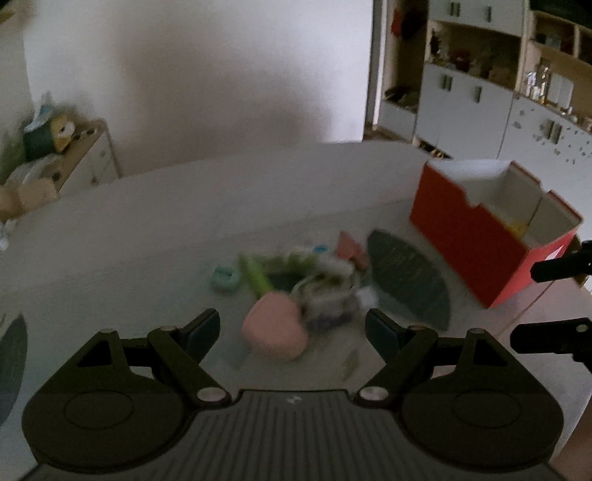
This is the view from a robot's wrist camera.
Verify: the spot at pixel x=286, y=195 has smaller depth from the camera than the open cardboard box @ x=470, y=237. no
